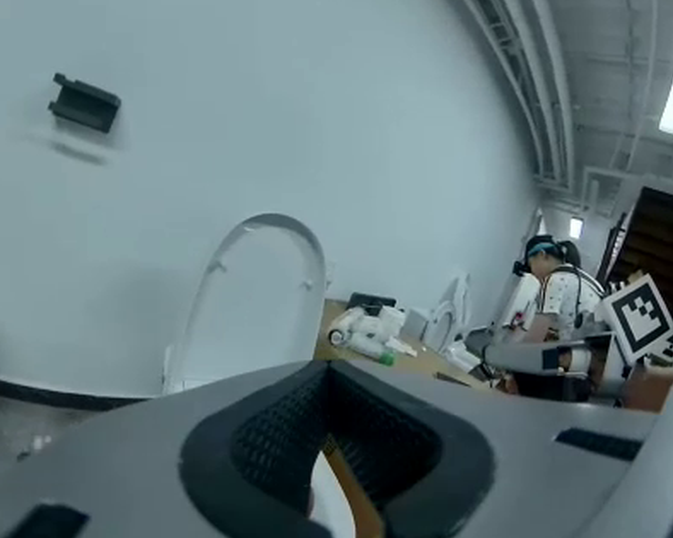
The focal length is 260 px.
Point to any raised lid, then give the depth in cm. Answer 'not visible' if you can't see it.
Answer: (255,298), 66.3 centimeters
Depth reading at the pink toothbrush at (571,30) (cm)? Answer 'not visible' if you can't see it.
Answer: not visible
